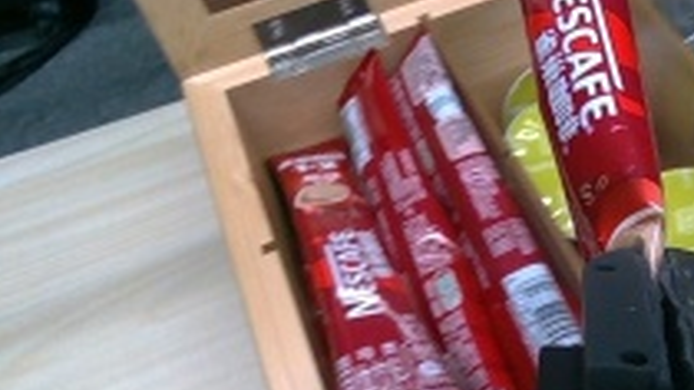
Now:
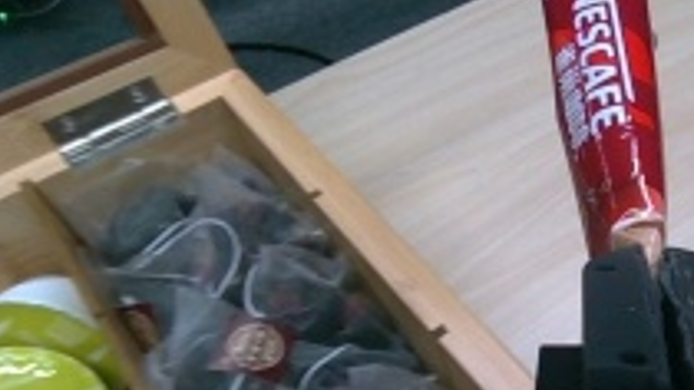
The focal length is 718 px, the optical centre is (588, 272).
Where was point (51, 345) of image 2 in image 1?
hidden
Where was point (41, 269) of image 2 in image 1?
hidden
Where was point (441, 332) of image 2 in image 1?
out of view
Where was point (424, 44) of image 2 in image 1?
out of view
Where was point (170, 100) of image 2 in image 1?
out of view
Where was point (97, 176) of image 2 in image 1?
out of view
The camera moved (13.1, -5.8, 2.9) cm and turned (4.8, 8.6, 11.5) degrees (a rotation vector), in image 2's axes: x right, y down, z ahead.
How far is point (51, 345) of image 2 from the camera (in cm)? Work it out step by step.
In image 1: hidden, so can't triangulate
Depth by eye ≈ 23.1 cm
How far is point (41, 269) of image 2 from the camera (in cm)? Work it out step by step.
In image 1: hidden, so can't triangulate
Depth by eye ≈ 24.7 cm
